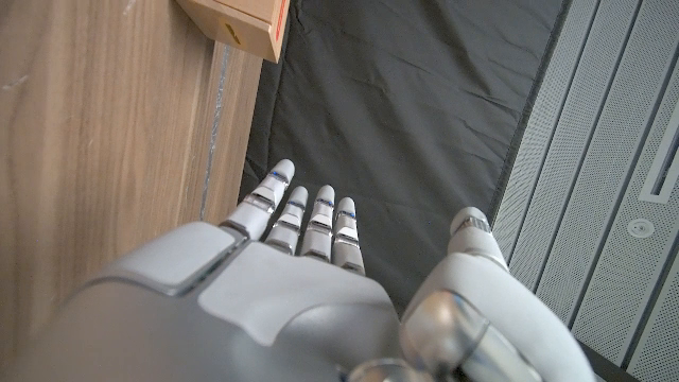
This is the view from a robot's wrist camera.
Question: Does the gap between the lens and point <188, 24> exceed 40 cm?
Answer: Nope.

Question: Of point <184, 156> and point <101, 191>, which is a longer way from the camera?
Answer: Of point <184, 156> and point <101, 191>, the more remote from the camera is point <184, 156>.

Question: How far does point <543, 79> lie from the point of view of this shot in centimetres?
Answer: The camera is separated from point <543, 79> by 75.2 cm.

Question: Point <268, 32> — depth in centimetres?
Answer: The range from the camera to point <268, 32> is 23.8 cm.

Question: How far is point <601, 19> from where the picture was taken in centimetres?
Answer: In camera coordinates, point <601, 19> has a depth of 127.9 cm.

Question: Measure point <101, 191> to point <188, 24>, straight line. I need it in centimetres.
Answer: The straight-line distance between point <101, 191> and point <188, 24> is 18.1 cm.

